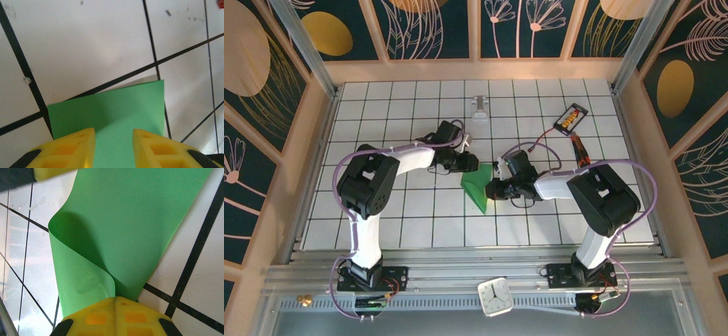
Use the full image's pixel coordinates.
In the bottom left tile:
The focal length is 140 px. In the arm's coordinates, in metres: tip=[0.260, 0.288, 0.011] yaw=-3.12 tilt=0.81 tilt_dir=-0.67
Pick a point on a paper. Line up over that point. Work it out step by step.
Paper: at (122, 227)
Spot straight below the gripper: (118, 303)
Offset right in the picture ≈ 0.008 m
Offset up in the picture ≈ 0.051 m
Picture right, in the arm's axes = (cos(yaw), sin(yaw)) = (cos(-3.12), sin(-3.12)) = (-1.000, -0.022)
Picture up, in the arm's axes = (-sin(yaw), cos(yaw)) = (0.022, -1.000)
Move = offset right × picture right + offset up × picture up = 0.008 × (-1.000, -0.022) + 0.051 × (0.022, -1.000) = (-0.007, -0.051) m
Target = tip + move = (0.260, 0.288) + (-0.007, -0.051) = (0.253, 0.237) m
Distance to move = √((-0.007)² + (-0.051)²) = 0.051 m
Already lined up (within 0.02 m)? 0.051 ≥ 0.02, so no
